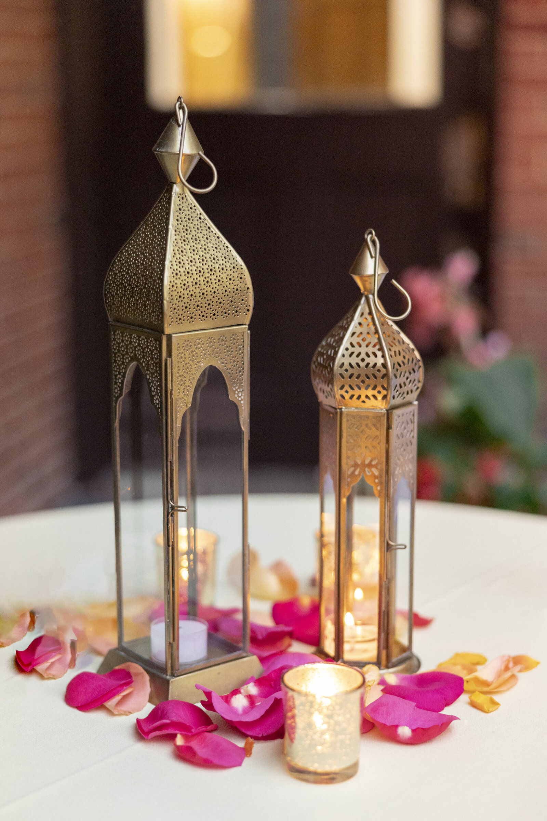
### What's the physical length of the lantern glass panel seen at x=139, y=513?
around 21.0 cm

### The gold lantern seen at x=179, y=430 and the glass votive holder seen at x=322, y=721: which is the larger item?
the gold lantern

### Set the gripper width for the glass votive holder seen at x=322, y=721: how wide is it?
around 4.5 cm

